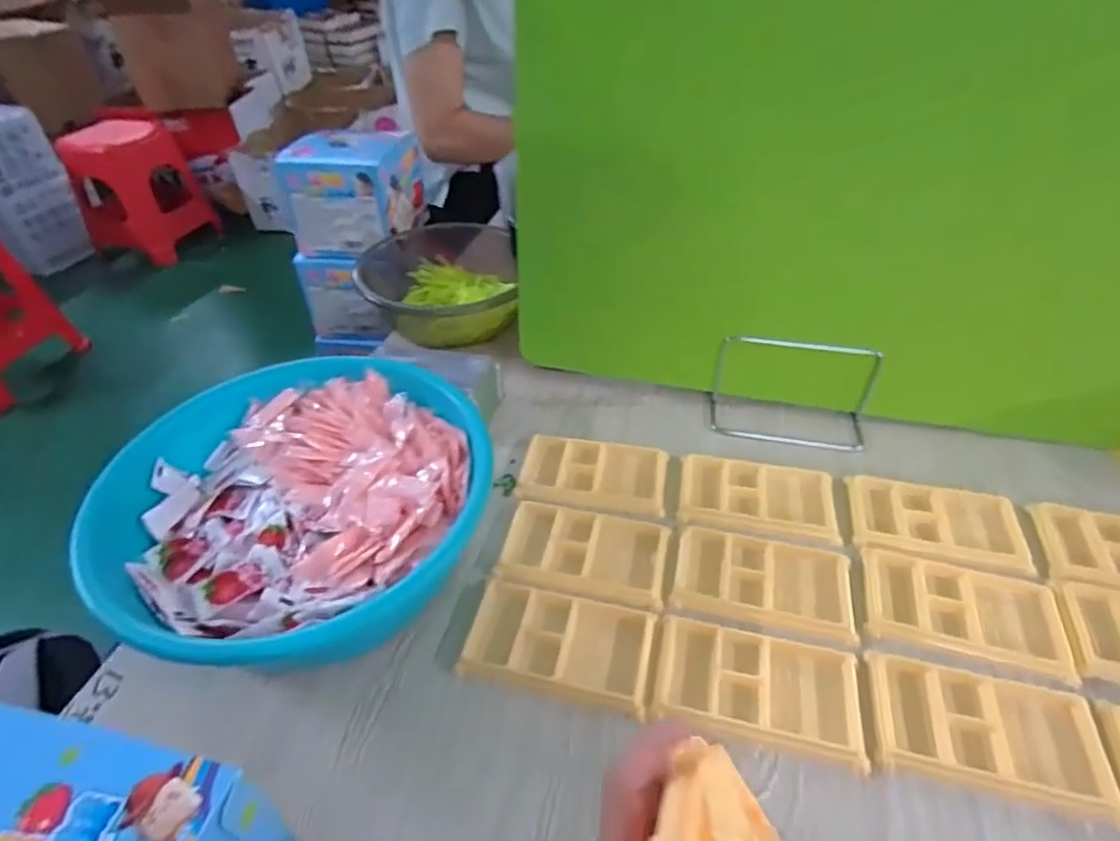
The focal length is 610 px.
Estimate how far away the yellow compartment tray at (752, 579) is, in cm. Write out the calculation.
Endpoints: (675, 567), (852, 601)
True size ≈ 14.8 cm
Apparent size = √((852 − 675)² + (601 − 567)²) = 180 px
Depth = focal length × true size / apparent size = 610 × 14.8 / 180 = 50.2 cm
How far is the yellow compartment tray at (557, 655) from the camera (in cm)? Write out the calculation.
Endpoints: (472, 621), (650, 666)
True size ≈ 13.8 cm
Apparent size = √((650 − 472)² + (666 − 621)²) = 184 px
Depth = focal length × true size / apparent size = 610 × 13.8 / 184 = 45.8 cm
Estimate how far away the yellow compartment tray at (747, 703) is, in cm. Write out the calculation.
Endpoints: (655, 673), (862, 718)
True size ≈ 14.7 cm
Apparent size = √((862 − 655)² + (718 − 673)²) = 212 px
Depth = focal length × true size / apparent size = 610 × 14.7 / 212 = 42.3 cm
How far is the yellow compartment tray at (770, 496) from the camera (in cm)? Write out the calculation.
Endpoints: (680, 486), (835, 511)
True size ≈ 14.6 cm
Apparent size = √((835 − 680)² + (511 − 486)²) = 157 px
Depth = focal length × true size / apparent size = 610 × 14.6 / 157 = 56.7 cm
